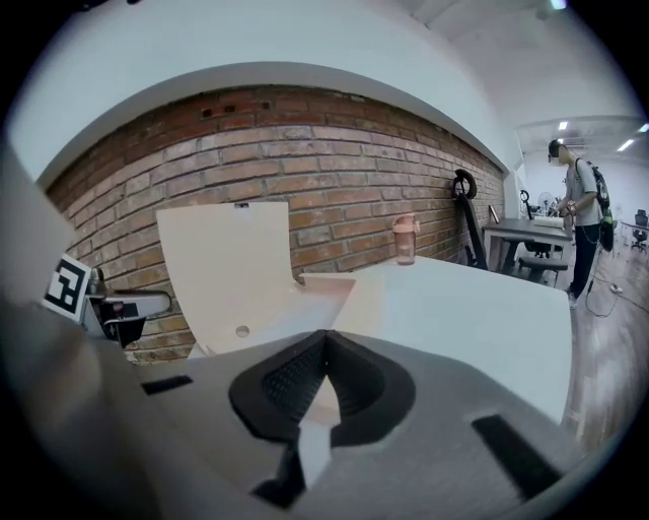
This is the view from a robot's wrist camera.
- What's the distance to the spot at <337, 137> from the camera position (inches)? Round it. Tell me briefly.
- Maybe 18 in.
- Need depth of the spot at <363, 143> from the camera. Use inches. Round it. Tell me briefly.
- It's roughly 20 in from the lens.
- What depth does the camera see the spot at <257, 119> at (inches)? Round it. Tell me briefly.
- Its depth is about 14 in.
- Checking: how far is the spot at <195, 172> from my camera right now (inches)? Round it. Tell me briefly.
- Estimated at 13 in.
- Say the depth of the spot at <204, 148>. Use inches. Round it. Tell me briefly.
- 13 in from the camera.
